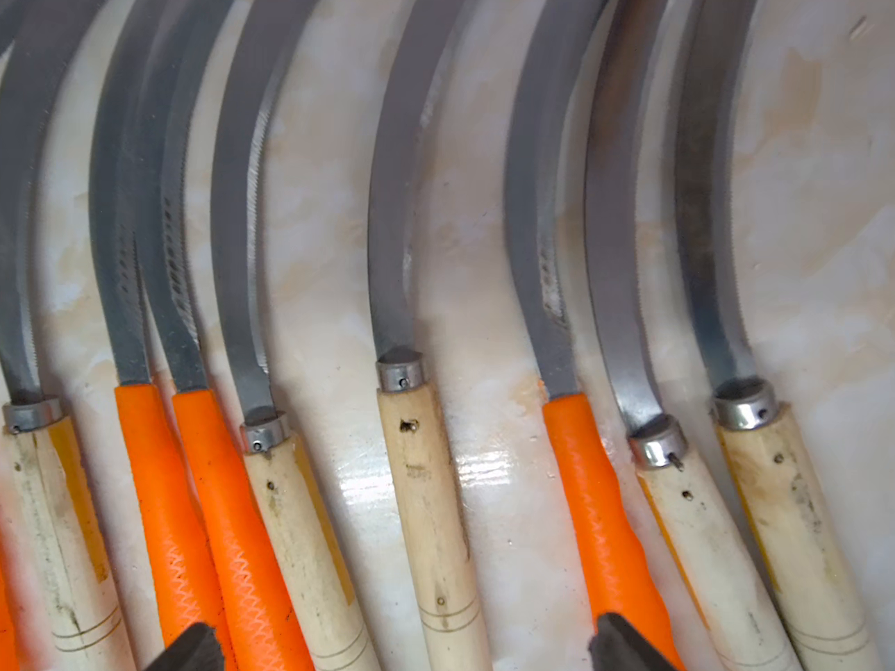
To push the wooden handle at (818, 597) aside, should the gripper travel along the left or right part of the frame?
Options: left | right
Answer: right
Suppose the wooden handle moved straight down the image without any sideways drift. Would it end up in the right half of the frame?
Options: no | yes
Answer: yes
